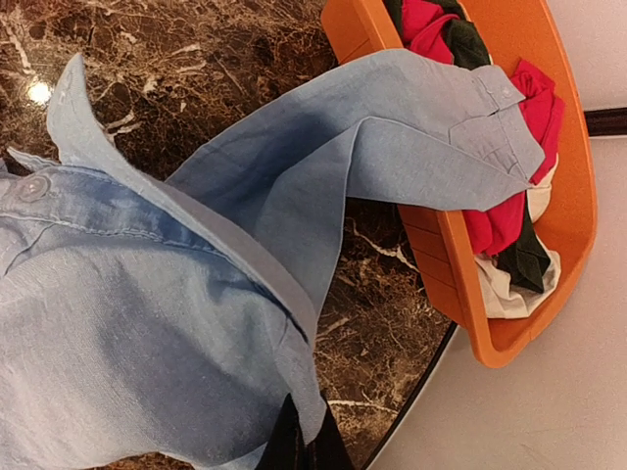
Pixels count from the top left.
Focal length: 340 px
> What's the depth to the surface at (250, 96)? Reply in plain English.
I'd say 0.247m.
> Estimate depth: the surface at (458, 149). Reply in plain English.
Looks like 0.177m.
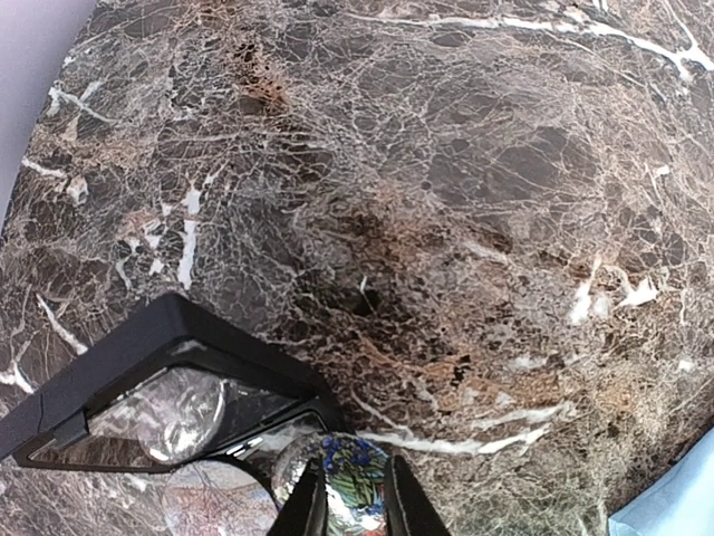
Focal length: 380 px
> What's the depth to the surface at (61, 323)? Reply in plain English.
I'd say 0.140m.
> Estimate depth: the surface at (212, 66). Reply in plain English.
Looks like 0.145m.
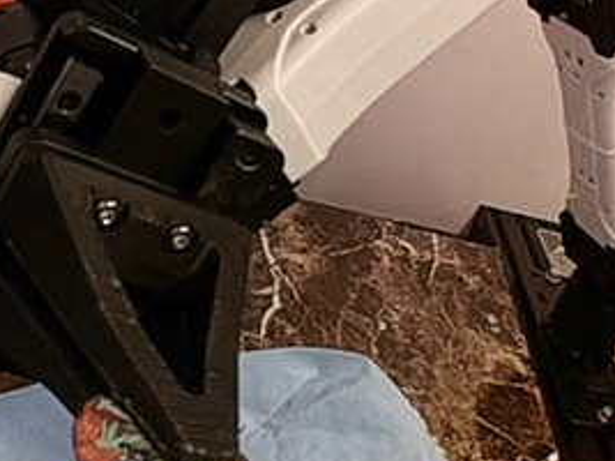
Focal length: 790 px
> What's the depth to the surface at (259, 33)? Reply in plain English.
I'd say 0.308m.
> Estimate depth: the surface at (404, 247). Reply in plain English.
Looks like 0.713m.
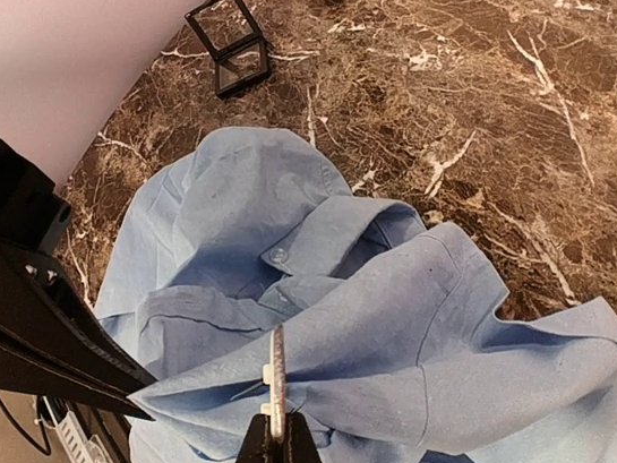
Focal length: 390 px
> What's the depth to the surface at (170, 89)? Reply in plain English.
I'd say 0.482m.
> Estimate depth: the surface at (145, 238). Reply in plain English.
Looks like 0.379m.
